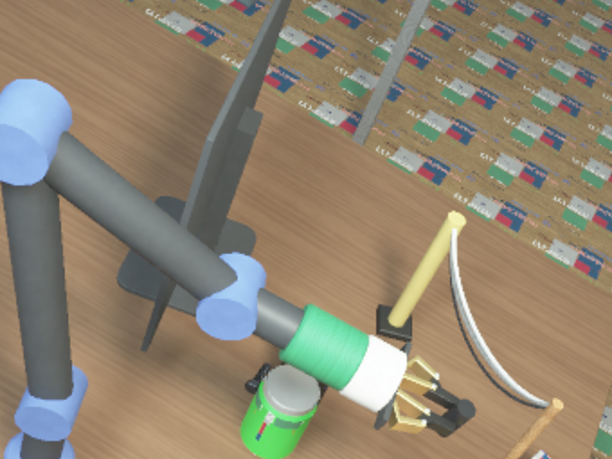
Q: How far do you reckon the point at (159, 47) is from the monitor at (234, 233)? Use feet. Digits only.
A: 1.6
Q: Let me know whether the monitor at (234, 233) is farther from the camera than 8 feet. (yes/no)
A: no
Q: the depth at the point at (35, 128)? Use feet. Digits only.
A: 2.5
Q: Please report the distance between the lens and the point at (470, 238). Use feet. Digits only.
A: 5.6
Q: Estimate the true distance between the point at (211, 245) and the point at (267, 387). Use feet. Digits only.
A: 1.0
